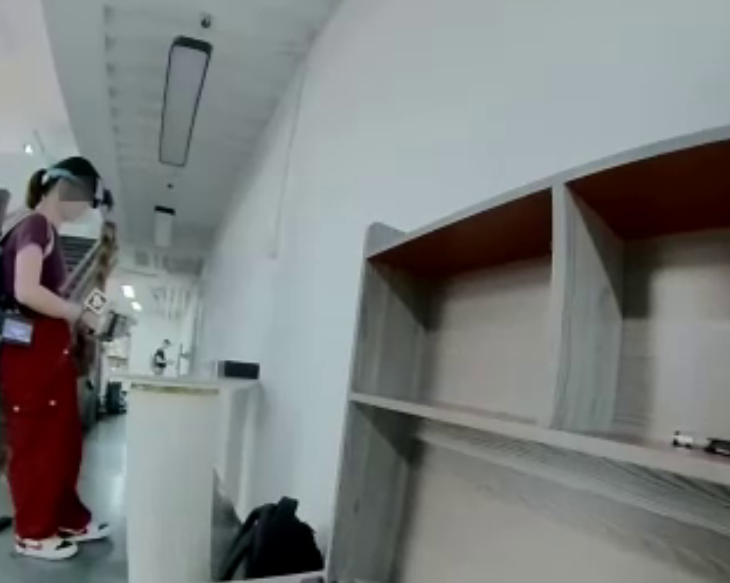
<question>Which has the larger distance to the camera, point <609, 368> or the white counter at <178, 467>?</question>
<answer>white counter at <178, 467></answer>
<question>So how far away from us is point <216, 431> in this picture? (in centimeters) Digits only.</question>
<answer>105.4</answer>
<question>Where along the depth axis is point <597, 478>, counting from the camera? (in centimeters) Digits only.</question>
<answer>29.3</answer>
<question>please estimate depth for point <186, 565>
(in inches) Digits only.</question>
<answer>32.5</answer>
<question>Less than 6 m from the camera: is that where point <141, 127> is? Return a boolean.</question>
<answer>true</answer>
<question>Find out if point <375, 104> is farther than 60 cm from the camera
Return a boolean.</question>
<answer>true</answer>
